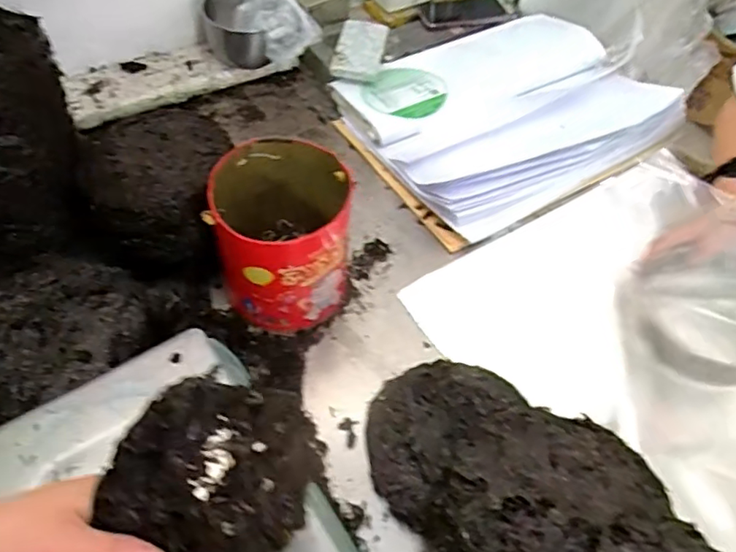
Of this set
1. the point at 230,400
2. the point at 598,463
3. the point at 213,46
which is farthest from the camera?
the point at 213,46

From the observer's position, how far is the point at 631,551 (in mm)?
484

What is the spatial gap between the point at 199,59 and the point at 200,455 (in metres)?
0.830

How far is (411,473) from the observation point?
0.640 metres

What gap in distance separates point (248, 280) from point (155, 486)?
1.087 ft

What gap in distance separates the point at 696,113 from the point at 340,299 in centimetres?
165.8

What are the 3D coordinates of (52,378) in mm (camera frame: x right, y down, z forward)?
(-325, 106, 584)

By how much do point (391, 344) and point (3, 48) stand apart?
0.559 m

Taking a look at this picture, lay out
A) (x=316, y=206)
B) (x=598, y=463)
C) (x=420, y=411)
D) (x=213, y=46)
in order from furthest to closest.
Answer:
(x=213, y=46), (x=316, y=206), (x=420, y=411), (x=598, y=463)

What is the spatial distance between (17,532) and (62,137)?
0.487 meters

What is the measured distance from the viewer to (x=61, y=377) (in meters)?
0.586

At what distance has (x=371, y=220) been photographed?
85.5cm

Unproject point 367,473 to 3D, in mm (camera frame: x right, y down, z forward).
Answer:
(-1, 220, 650)

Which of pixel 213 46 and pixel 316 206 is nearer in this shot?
pixel 316 206

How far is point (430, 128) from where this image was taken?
3.107ft

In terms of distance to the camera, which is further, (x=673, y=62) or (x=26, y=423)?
(x=673, y=62)

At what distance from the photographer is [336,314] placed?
0.764 m

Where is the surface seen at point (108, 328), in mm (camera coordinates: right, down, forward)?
(-286, 58, 626)

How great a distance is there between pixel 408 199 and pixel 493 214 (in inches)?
5.08

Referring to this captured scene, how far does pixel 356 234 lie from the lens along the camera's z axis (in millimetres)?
834

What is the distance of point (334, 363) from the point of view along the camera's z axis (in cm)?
72.7

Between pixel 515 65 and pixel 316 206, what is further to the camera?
pixel 515 65

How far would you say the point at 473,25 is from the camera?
43.82 inches
